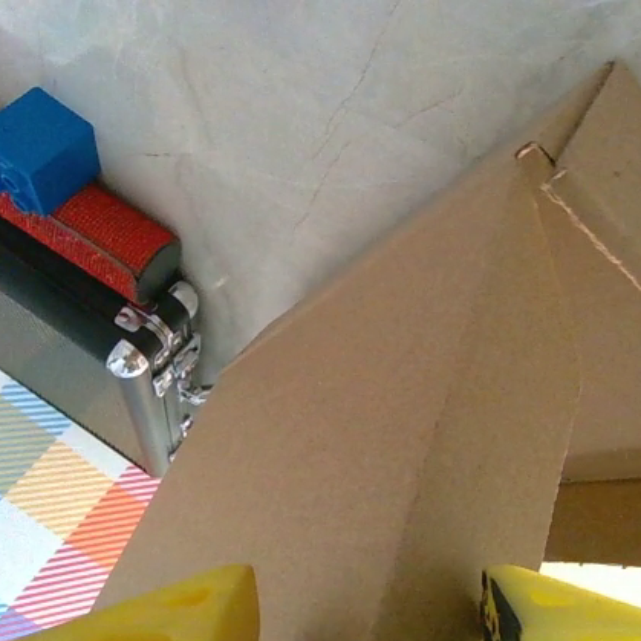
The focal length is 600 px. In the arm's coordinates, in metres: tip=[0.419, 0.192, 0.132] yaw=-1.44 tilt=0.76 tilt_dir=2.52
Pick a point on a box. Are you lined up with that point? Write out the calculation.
Box: pixel (387, 444)
Spot straight below the gripper: (368, 595)
Offset right in the image ≈ -0.011 m (measured parallel to the ground, though from here the point appears right of the landing spot)
Offset up in the image ≈ -0.001 m
Image right, in the arm's axes = (cos(yaw), sin(yaw)) = (cos(-1.44), sin(-1.44)) = (0.130, -0.991)
Image up, in the arm's axes = (-sin(yaw), cos(yaw)) = (0.991, 0.130)
Move = offset right × image right + offset up × image up = -0.011 × (0.130, -0.991) + (-0.001) × (0.991, 0.130) = (-0.002, 0.011) m
Target = tip + move = (0.419, 0.192) + (-0.002, 0.011) = (0.417, 0.203) m
Length of the move = √((-0.002)² + 0.011²) = 0.011 m
Lined up (within 0.02 m)? 0.011 < 0.02, so yes
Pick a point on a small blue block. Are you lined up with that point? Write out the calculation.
Small blue block: pixel (34, 146)
Spot straight below the gripper: (368, 595)
Offset right in the image ≈ -0.228 m
Offset up in the image ≈ -0.062 m (measured parallel to the ground, though from here the point appears above the landing spot)
Image right, in the arm's axes = (cos(yaw), sin(yaw)) = (cos(-1.44), sin(-1.44)) = (0.130, -0.991)
Image up, in the arm's axes = (-sin(yaw), cos(yaw)) = (0.991, 0.130)
Move = offset right × image right + offset up × image up = -0.228 × (0.130, -0.991) + (-0.062) × (0.991, 0.130) = (-0.091, 0.218) m
Target = tip + move = (0.419, 0.192) + (-0.091, 0.218) = (0.328, 0.410) m
Length of the move = √((-0.091)² + 0.218²) = 0.236 m
Lined up (within 0.02 m)? 0.236 ≥ 0.02, so no
